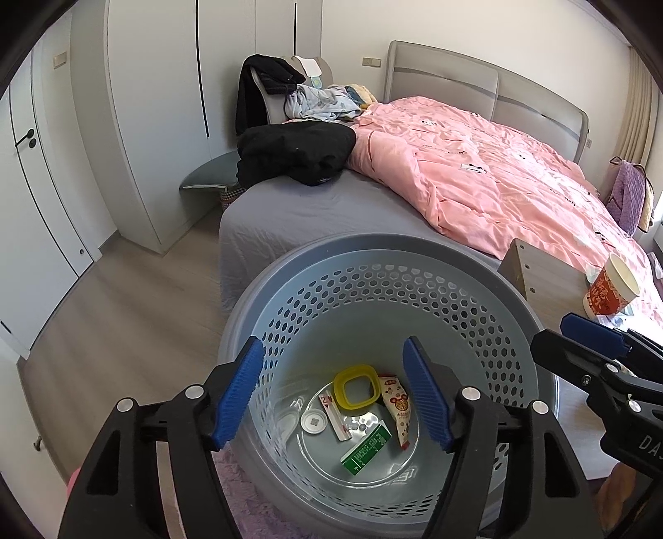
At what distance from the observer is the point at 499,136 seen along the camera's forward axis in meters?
1.299

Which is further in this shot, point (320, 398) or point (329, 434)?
point (320, 398)

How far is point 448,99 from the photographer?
4.964 feet

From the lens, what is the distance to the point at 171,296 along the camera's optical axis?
3.192 ft

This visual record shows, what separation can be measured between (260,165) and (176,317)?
698mm

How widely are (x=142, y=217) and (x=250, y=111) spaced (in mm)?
824

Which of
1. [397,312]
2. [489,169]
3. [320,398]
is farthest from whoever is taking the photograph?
[489,169]

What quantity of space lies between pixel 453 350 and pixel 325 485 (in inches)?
10.35

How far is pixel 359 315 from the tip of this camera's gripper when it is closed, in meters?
0.183

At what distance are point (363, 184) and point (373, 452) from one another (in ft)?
1.984

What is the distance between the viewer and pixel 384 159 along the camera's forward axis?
1.922ft

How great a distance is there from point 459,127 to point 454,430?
5.580 feet

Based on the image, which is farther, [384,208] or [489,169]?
[489,169]

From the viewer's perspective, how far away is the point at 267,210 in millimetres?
566

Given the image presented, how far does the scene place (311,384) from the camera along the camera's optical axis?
361 mm

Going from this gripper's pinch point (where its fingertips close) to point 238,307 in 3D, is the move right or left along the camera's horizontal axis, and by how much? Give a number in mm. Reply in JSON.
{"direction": "left", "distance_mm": 67}

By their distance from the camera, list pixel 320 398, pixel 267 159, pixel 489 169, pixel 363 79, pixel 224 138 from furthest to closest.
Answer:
1. pixel 363 79
2. pixel 224 138
3. pixel 489 169
4. pixel 267 159
5. pixel 320 398

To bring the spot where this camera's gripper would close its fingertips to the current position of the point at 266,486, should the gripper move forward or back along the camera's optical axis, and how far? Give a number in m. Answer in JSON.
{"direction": "back", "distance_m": 0.038}

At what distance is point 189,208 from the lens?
1.218 meters

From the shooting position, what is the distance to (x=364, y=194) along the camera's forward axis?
0.604m

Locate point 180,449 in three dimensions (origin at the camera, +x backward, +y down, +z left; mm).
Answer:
(-48, 44, 41)

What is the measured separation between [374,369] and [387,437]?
4.49 inches

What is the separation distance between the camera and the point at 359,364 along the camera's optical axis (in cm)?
38.5

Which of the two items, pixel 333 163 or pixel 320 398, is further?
pixel 333 163

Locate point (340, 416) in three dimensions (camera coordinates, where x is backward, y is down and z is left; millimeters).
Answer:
(-354, 204, -12)

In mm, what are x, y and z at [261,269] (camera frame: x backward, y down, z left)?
(-562, -30, 162)

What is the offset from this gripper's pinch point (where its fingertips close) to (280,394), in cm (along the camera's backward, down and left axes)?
(-11.6, 8.3, 5.5)
